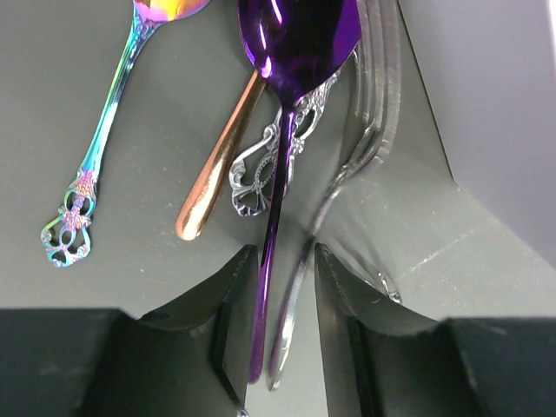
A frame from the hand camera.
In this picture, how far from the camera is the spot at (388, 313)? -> 8cm
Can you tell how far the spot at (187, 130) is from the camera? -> 13cm
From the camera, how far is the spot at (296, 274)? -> 16cm
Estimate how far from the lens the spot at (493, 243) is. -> 16cm
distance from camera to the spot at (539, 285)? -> 17cm
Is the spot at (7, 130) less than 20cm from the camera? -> yes
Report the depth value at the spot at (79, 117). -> 12cm
